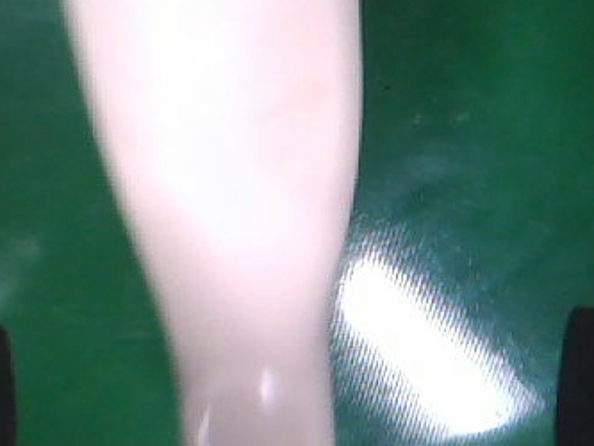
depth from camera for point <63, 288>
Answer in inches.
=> 7.8 in
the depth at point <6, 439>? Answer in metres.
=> 0.112 m
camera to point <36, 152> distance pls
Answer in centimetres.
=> 18.5 cm
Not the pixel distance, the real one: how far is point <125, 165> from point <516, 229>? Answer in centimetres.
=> 9.3 cm
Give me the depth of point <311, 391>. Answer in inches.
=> 5.9 in
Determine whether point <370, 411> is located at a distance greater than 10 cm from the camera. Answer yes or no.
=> yes
